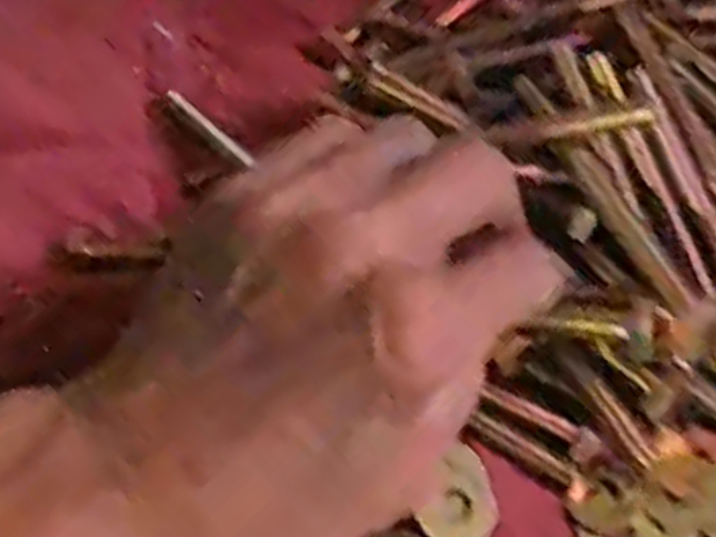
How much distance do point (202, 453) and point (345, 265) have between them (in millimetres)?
53

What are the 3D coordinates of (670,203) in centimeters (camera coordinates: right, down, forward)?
(9.7, -2.0, 32.2)

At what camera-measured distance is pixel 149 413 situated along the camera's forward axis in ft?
0.774

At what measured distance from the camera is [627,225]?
1.048ft

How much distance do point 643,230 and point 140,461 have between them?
6.77 inches

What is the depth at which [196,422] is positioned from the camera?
0.764 ft

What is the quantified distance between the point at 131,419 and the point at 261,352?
3.4 cm

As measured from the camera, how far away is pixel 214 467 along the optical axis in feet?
0.754

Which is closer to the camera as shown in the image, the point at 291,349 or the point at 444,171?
the point at 291,349

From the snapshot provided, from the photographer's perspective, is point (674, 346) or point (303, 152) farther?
point (674, 346)

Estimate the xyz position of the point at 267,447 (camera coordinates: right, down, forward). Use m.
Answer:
(-0.020, 0.039, 0.229)

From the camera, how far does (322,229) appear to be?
0.780ft

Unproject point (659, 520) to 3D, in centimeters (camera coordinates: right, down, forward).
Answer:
(9.3, 7.7, 31.9)

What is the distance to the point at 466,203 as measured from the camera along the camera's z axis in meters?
0.265

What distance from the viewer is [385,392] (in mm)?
224

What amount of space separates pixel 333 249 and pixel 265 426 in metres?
0.042

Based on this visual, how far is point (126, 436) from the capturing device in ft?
0.769

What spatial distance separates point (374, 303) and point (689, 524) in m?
0.152

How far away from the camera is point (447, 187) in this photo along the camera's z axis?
0.261 meters

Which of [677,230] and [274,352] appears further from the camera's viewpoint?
[677,230]

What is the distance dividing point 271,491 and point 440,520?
0.306 ft

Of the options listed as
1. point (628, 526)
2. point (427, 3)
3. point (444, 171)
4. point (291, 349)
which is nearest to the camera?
point (291, 349)

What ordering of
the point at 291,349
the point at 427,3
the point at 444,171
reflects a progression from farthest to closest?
the point at 427,3 → the point at 444,171 → the point at 291,349
